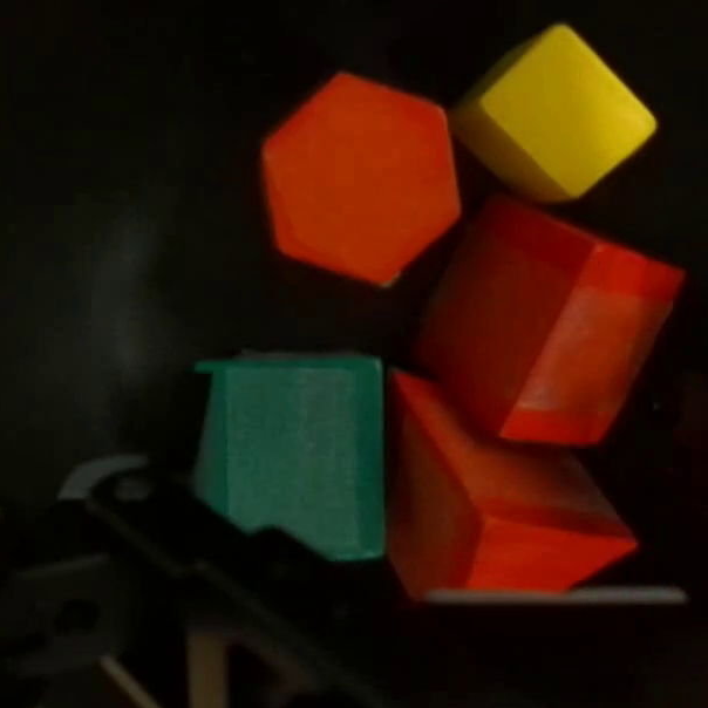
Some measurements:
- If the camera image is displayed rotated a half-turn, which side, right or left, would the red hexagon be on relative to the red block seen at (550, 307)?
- Right
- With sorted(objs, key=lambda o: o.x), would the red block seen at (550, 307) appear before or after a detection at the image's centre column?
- After
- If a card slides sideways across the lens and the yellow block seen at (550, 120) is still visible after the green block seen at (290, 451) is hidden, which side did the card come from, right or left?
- Left
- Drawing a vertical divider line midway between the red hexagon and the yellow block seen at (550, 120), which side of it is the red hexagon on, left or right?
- Left
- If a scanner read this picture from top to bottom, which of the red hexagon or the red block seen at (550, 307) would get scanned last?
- The red block
